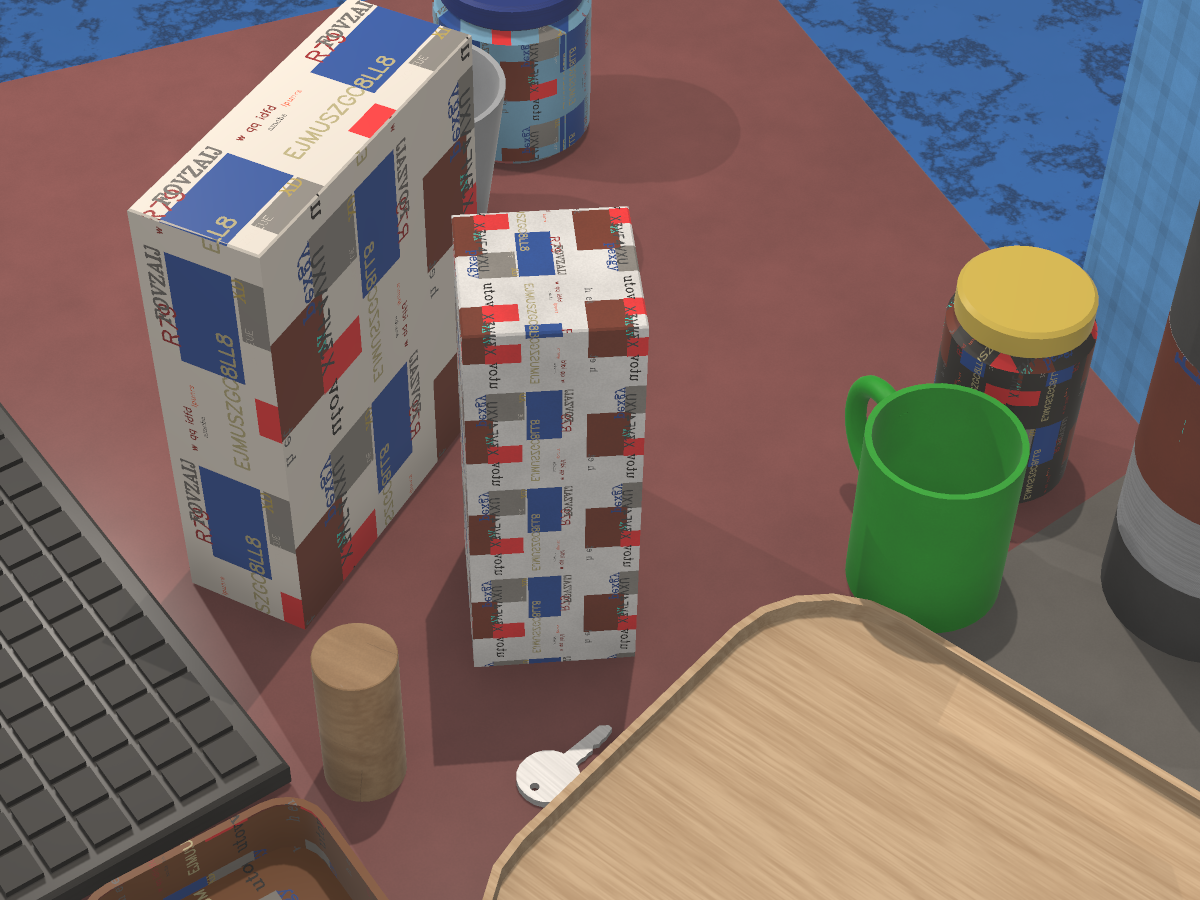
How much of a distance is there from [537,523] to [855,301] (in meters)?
0.299

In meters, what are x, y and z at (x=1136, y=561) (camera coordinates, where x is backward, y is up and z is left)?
(-0.944, -0.048, -0.230)

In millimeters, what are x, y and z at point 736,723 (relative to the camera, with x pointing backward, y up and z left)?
(-925, -115, -57)

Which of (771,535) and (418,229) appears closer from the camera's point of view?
(418,229)

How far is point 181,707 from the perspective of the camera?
0.909 metres

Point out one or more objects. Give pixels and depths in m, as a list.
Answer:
- key [556,768]: 0.907 m

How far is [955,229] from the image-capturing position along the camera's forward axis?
116.1 centimetres

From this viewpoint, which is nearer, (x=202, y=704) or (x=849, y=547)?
(x=202, y=704)

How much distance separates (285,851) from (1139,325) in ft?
3.386

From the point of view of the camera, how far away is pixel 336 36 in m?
0.907

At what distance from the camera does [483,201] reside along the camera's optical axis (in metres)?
1.124

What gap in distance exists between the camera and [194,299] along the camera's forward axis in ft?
2.767

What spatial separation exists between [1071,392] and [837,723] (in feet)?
0.603

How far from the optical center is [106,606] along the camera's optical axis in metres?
0.947

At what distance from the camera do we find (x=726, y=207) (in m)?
1.171

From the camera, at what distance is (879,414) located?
3.090 feet

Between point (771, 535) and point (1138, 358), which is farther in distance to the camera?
point (1138, 358)

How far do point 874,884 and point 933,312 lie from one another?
1.144 ft
